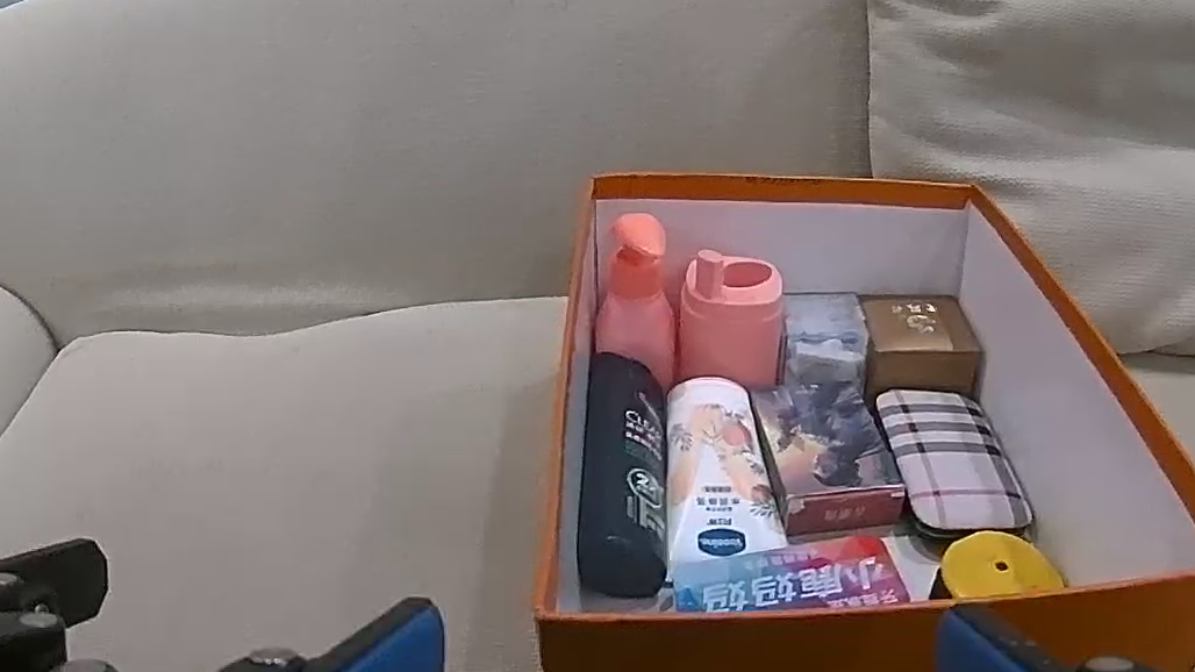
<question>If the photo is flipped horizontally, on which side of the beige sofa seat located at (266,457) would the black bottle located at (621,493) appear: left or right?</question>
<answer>left</answer>
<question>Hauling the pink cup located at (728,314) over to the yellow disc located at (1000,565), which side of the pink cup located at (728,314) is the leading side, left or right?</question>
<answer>right</answer>
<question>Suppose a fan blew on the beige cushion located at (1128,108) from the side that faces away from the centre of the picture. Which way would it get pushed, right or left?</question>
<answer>left</answer>
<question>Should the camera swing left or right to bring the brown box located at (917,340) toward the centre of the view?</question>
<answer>right</answer>
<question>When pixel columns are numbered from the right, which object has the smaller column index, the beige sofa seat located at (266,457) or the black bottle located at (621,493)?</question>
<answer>the black bottle</answer>
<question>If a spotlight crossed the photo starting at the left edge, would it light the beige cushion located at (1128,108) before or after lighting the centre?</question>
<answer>after</answer>
